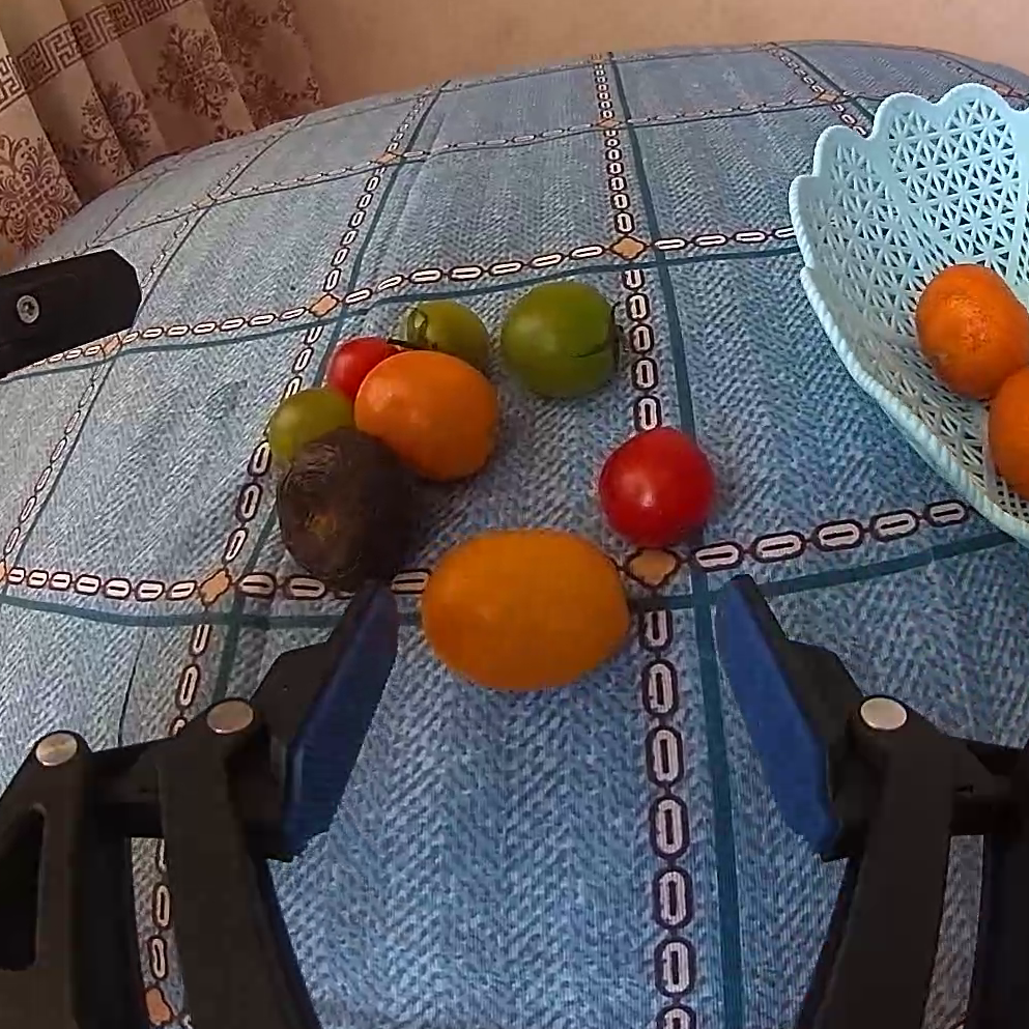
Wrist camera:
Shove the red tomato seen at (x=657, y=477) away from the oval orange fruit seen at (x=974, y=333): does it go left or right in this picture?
left

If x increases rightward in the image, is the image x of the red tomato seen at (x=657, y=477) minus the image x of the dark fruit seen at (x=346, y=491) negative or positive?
positive

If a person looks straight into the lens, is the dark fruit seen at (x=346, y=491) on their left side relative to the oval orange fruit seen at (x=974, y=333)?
no

